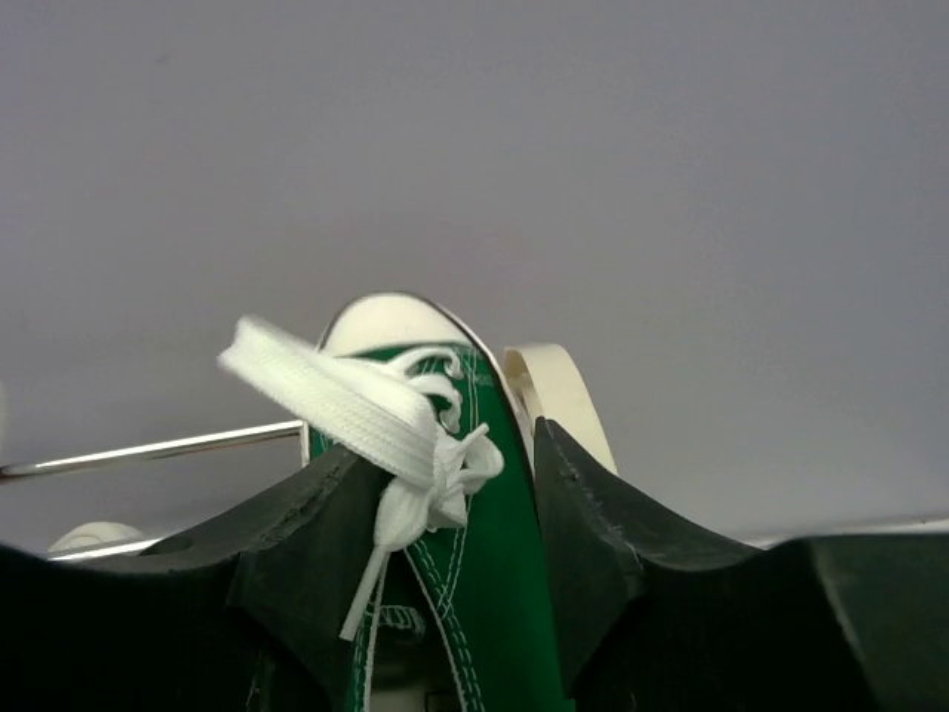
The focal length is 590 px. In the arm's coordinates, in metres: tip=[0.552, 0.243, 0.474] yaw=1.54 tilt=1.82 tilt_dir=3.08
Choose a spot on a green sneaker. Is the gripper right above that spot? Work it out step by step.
Green sneaker: at (455, 577)
Going straight down, the gripper lands at: (461, 459)
Error right in the picture ≈ -0.003 m
Error up in the picture ≈ -0.023 m
Picture right, in the arm's axes = (cos(yaw), sin(yaw)) = (cos(1.54), sin(1.54)) = (0.031, 1.000)
Picture up, in the arm's axes = (-sin(yaw), cos(yaw)) = (-1.000, 0.031)
Move = error right × picture right + error up × picture up = -0.003 × (0.031, 1.000) + (-0.023) × (-1.000, 0.031) = (0.023, -0.004) m
New position = tip + move = (0.552, 0.243) + (0.023, -0.004) = (0.575, 0.239) m
Distance to move = √(0.023² + (-0.004)²) = 0.023 m
Lined up (within 0.02 m)? 0.023 ≥ 0.02, so no
